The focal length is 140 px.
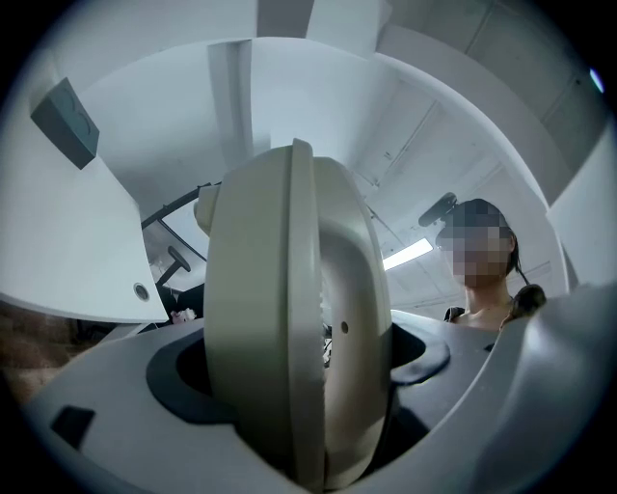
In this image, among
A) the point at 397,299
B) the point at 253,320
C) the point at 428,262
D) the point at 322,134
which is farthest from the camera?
the point at 397,299

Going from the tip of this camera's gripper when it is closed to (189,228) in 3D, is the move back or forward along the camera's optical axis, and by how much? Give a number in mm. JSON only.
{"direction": "forward", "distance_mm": 590}

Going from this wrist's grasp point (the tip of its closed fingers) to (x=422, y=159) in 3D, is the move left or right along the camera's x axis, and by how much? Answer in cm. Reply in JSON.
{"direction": "right", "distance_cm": 135.5}

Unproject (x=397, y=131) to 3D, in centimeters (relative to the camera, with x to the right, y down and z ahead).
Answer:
(103.9, -132.0, 130.0)

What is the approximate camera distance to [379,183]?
189.4 centimetres

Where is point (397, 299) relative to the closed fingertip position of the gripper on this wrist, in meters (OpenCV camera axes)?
(2.205, 1.330, 3.077)

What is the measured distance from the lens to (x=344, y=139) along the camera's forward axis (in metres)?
1.306

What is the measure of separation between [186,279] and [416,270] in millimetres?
3616

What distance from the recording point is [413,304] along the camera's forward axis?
115.28 inches

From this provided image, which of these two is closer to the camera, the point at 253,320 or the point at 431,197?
the point at 253,320

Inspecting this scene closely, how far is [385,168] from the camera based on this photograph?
1.698 metres

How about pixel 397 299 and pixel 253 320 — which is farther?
pixel 397 299

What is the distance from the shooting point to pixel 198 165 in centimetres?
72.1

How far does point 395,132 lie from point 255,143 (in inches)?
63.92

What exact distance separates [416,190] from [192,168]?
234.5cm

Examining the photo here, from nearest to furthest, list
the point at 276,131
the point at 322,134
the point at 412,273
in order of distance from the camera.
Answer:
the point at 276,131 → the point at 322,134 → the point at 412,273

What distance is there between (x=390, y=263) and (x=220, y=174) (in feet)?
8.485

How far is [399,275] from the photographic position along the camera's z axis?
267.5 centimetres

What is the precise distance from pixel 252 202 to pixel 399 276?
3.309 meters

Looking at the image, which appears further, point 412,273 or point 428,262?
point 412,273

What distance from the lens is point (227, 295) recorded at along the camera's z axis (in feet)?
0.200

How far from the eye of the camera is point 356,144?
1.509 metres

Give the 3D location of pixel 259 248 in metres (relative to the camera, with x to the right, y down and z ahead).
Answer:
(-0.023, 0.002, 0.067)

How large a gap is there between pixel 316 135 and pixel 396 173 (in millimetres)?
1278

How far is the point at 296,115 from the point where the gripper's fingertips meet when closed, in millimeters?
1106

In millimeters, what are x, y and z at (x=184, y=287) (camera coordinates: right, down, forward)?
(-1684, 581, 1585)

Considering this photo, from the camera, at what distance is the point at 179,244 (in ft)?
3.579
